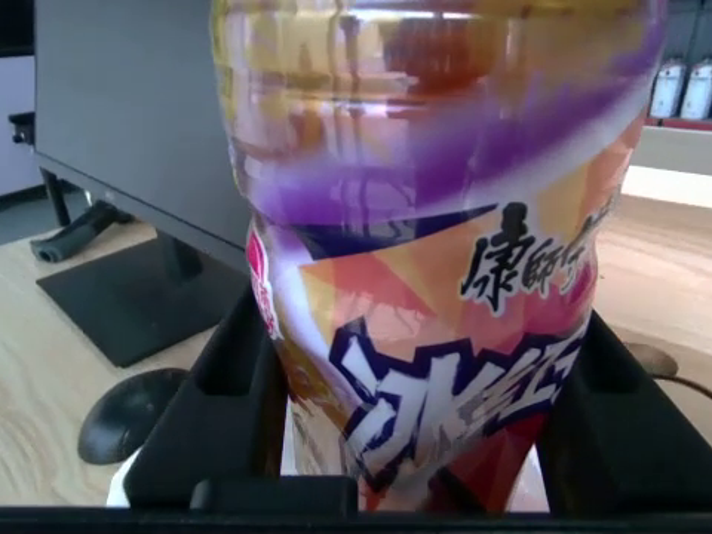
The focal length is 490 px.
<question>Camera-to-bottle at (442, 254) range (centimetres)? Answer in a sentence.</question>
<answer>That's 6.2 centimetres.</answer>
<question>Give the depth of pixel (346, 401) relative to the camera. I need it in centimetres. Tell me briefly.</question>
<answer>7.7 centimetres from the camera.</answer>
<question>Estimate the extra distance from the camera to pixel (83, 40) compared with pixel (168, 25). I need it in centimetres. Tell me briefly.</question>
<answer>Around 11.1 centimetres, I think.</answer>
